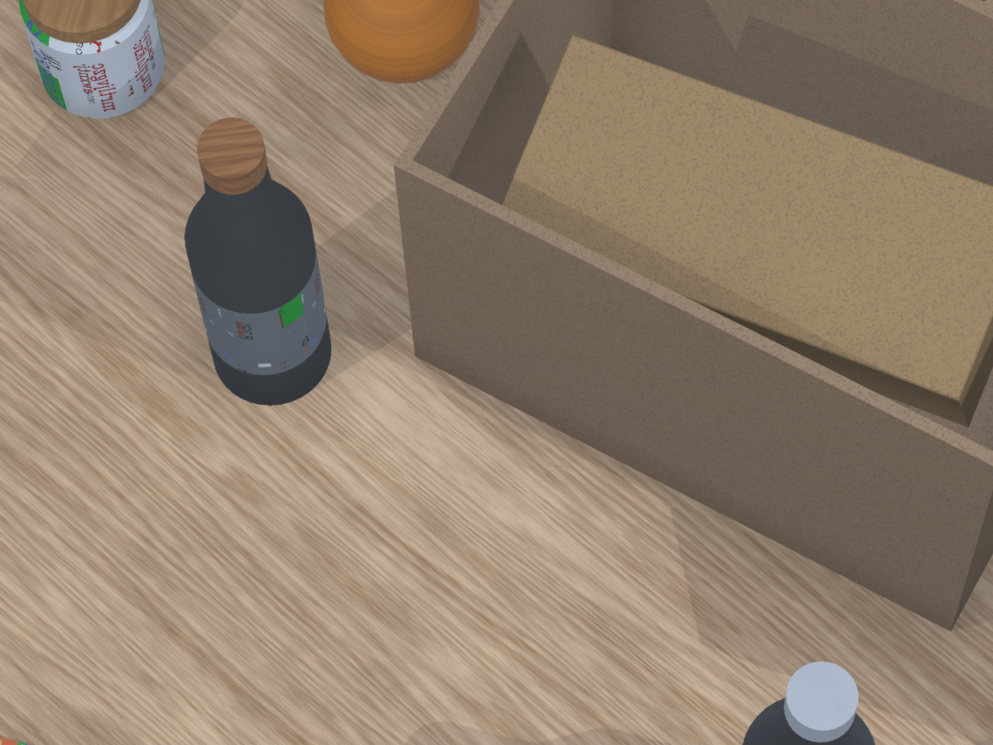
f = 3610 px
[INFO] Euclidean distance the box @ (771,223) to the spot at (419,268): 0.18 m
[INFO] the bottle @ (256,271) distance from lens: 1.67 m
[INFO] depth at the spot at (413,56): 1.82 m
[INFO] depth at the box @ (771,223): 1.61 m
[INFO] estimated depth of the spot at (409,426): 1.80 m
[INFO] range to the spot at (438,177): 1.61 m
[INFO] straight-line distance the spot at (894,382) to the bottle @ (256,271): 0.30 m
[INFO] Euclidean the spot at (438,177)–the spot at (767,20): 0.23 m
